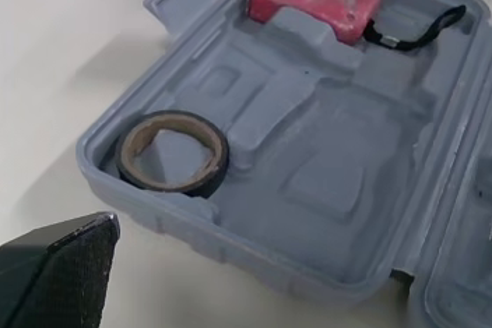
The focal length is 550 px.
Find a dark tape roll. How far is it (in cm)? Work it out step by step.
Pixel: (193, 126)
Edges: (117, 143), (228, 159)
Apparent size = sqrt((228 - 117)^2 + (159 - 143)^2) = 112 px
Real size ≈ 4.3 cm
Depth = focal length * real size / apparent size = 550 * 4.3 / 112 = 21.1 cm
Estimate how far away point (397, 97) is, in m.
0.25
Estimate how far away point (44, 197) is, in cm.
21.2
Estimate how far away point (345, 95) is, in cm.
25.0
